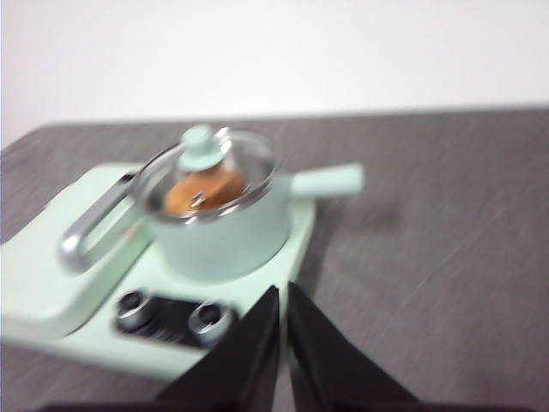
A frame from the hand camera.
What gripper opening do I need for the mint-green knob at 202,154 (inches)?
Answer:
1.6 inches.
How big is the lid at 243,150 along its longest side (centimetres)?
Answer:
15.5 centimetres.
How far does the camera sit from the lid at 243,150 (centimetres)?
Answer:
44.2 centimetres.
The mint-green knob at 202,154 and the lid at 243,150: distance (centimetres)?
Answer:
6.9 centimetres.
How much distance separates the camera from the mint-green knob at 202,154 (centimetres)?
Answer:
38.3 centimetres.
